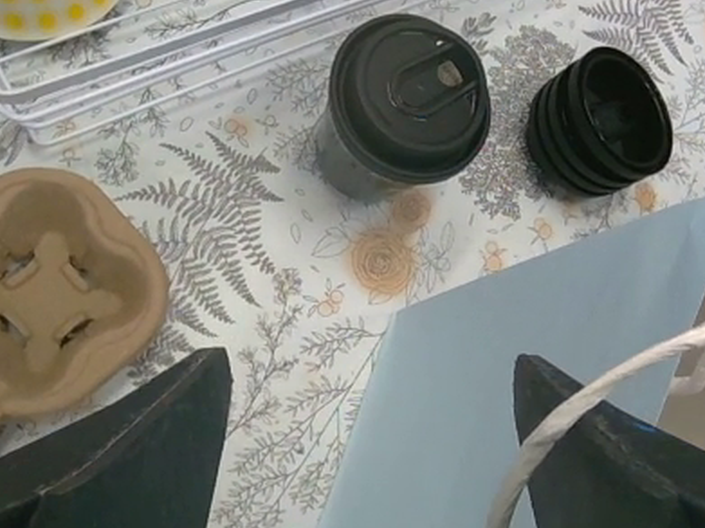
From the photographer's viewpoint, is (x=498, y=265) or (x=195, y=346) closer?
(x=195, y=346)

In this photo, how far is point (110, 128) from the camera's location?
418 millimetres

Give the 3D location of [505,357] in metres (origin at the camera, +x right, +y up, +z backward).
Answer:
(0.061, -0.037, -0.276)

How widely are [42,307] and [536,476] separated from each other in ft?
1.022

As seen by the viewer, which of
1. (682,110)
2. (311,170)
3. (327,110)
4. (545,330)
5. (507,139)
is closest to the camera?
(545,330)

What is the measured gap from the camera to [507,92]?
1.641 feet

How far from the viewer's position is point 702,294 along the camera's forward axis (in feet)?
0.595

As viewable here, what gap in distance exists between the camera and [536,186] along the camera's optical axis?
0.491 m

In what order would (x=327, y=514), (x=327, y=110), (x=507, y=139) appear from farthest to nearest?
(x=507, y=139) → (x=327, y=514) → (x=327, y=110)

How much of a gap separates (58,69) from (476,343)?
290 millimetres

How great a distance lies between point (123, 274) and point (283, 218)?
111 mm

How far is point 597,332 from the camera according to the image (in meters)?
0.221

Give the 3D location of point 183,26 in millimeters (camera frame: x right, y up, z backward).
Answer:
(-104, 147, -443)

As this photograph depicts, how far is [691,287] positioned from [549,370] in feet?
0.267

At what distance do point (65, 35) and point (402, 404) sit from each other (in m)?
0.277

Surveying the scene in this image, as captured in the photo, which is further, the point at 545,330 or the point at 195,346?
the point at 195,346

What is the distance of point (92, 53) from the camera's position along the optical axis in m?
0.424

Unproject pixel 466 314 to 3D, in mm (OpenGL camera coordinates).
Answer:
(53, -24, -331)

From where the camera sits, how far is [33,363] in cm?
35.9

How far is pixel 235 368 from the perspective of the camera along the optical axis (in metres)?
0.409

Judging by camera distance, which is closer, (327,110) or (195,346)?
(327,110)

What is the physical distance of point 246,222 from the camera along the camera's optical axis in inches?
16.86
